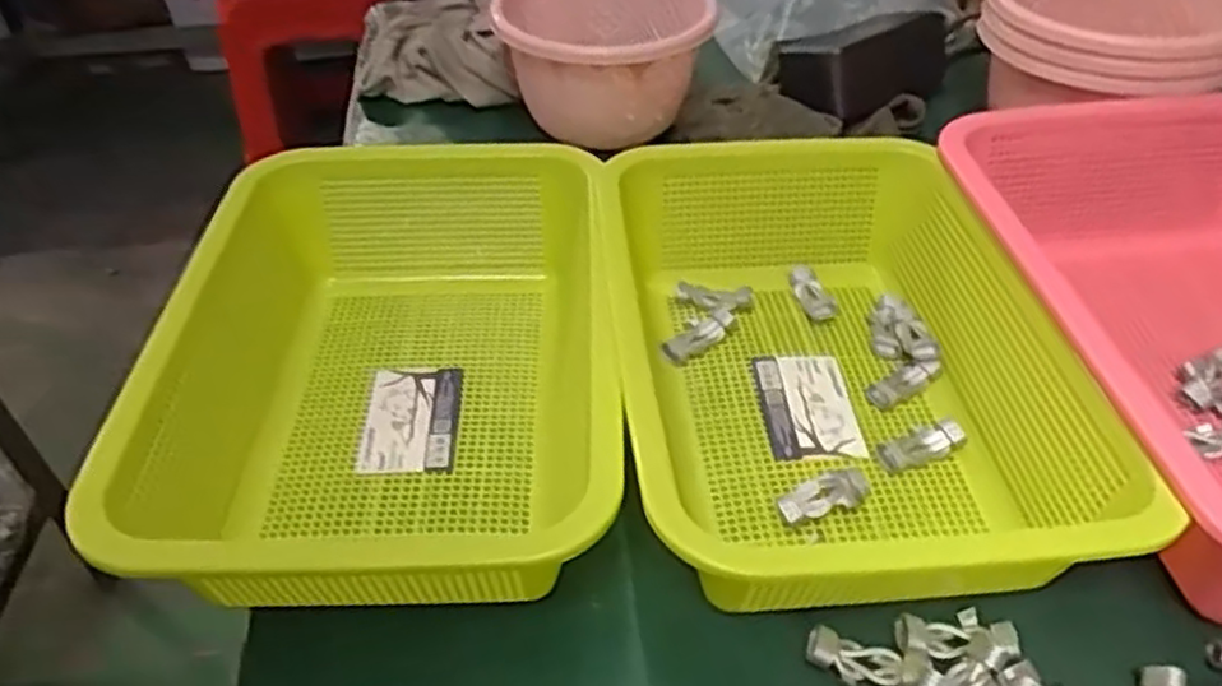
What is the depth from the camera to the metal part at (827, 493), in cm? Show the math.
Edges: (777, 508), (868, 483)
True size parallel to the image plane ≈ 4.1 cm
Apparent size = √((868 − 777)² + (508 − 483)²) = 94 px
Focal length ≈ 920 px
Depth = focal length × true size / apparent size = 920 × 4.1 / 94 = 40.1 cm
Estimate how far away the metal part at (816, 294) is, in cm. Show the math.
Edges: (792, 269), (830, 320)
True size parallel to the image plane ≈ 3.5 cm
Apparent size = √((830 − 792)² + (320 − 269)²) = 64 px
Depth = focal length × true size / apparent size = 920 × 3.5 / 64 = 50.3 cm
